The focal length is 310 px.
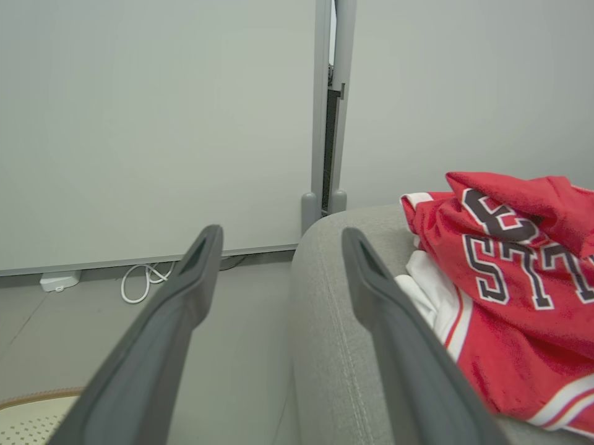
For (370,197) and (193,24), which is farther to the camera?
(370,197)

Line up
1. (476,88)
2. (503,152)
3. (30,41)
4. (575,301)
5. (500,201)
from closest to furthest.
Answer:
(575,301) < (500,201) < (30,41) < (476,88) < (503,152)

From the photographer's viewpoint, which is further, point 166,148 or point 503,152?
point 503,152

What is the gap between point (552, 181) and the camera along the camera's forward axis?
0.262 m

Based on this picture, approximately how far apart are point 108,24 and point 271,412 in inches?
30.38

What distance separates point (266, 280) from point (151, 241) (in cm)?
32.4

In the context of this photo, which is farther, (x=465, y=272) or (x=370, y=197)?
(x=370, y=197)

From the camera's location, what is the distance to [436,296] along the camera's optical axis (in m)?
0.293

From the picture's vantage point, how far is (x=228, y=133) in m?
0.658

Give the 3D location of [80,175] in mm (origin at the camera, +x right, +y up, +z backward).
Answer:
(-490, 107, -653)

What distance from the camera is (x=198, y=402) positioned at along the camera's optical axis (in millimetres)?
562

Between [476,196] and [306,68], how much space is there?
1.514 feet

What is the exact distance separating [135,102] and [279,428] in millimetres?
684

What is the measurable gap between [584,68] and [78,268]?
1.362m

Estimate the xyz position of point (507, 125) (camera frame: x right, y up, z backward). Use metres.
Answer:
(0.516, 0.239, -0.744)

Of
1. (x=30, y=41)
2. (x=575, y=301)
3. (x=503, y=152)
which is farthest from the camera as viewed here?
(x=503, y=152)

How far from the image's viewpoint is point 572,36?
0.640m

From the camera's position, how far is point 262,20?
21.76 inches

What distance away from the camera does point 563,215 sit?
229 millimetres

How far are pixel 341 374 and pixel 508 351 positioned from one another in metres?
0.136

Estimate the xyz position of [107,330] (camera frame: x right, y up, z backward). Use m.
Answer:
(-0.453, -0.260, -0.692)

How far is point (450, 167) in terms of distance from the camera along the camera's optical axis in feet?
2.577

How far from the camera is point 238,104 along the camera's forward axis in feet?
2.061
